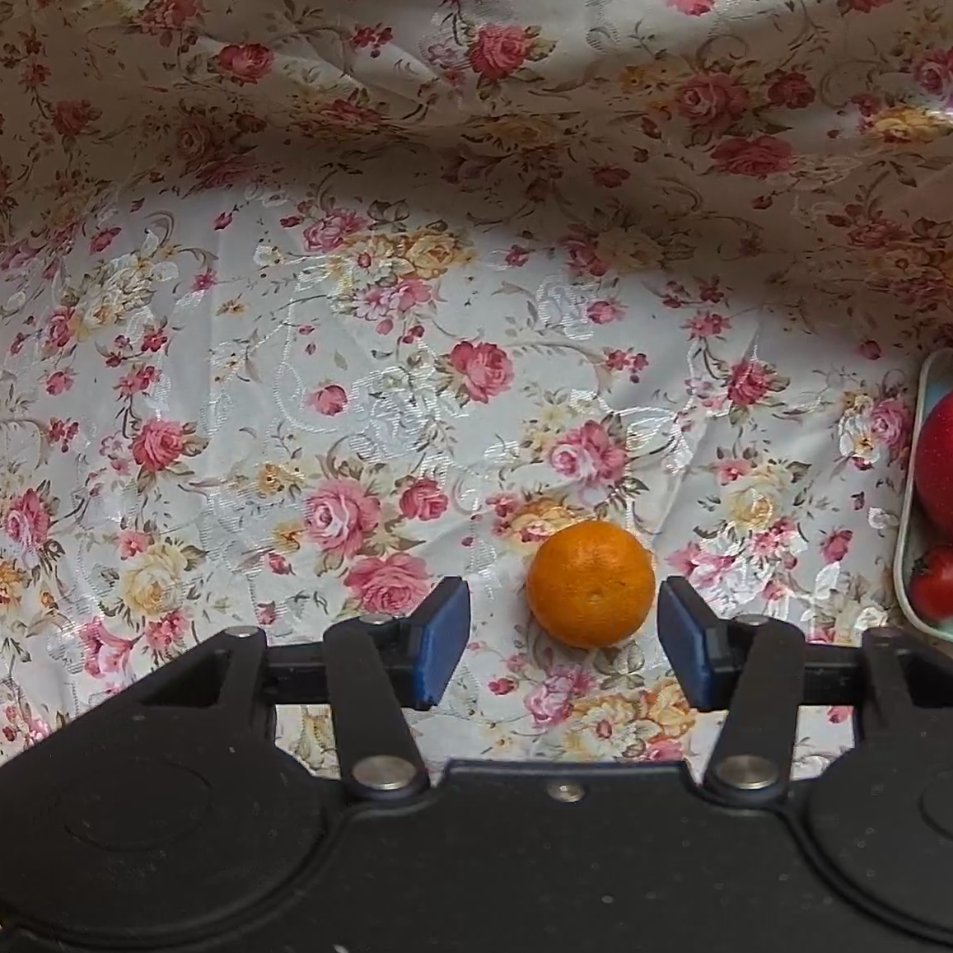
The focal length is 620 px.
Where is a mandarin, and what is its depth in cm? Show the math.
Location: (592, 574)
Edges: (562, 641), (619, 527)
Size in pixels = √((619 - 562)² + (641 - 527)²) = 127 px
True size ≈ 4.2 cm
Distance = focal length × true size / size in pixels = 620 × 4.2 / 127 = 20.5 cm
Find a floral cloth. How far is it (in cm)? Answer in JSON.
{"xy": [331, 259], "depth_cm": 23.8}
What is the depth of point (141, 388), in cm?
21.0
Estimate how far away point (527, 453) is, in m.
0.232
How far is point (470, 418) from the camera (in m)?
0.232
